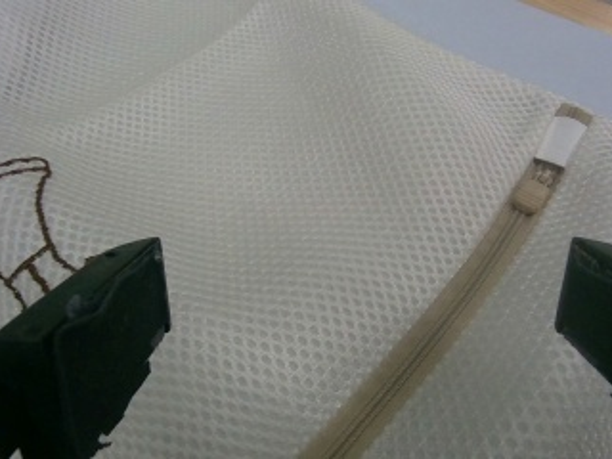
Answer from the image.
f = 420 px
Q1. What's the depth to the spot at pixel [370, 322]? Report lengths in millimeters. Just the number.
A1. 135

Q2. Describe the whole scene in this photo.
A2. A white mesh fabric item, which looks like a laundry bag, is spread out and fills most of the view. A beige zipper runs diagonally across its right side, and dark brown stitched lines form part of a design on the left. Dark gripper fingers show at the left and right edges, and a pale surface with a bit of wood-like brown is visible at the top right.

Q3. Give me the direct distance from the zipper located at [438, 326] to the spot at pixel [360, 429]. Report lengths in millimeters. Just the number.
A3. 41

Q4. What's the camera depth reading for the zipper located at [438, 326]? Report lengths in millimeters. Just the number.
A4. 135

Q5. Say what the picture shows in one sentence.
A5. The picture shows a close-up of white mesh fabric with a beige zipper and some brown stitching, seen between two dark gripper fingers.

